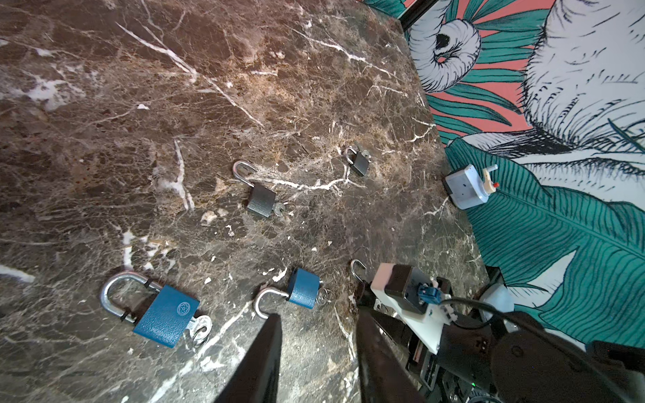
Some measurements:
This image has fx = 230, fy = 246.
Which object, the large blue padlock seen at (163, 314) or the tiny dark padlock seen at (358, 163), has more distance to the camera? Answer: tiny dark padlock
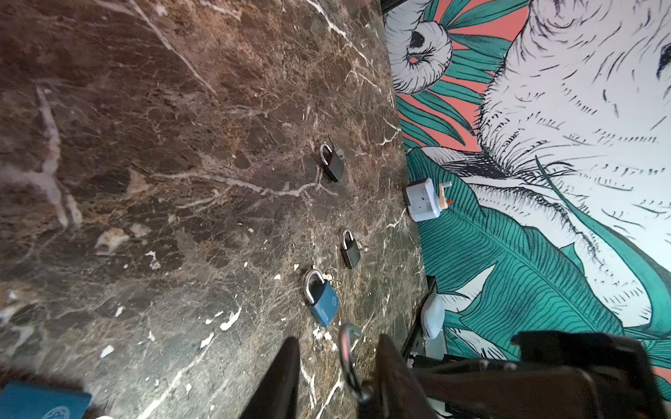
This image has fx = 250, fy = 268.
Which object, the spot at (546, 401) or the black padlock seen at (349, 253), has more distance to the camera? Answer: black padlock seen at (349, 253)
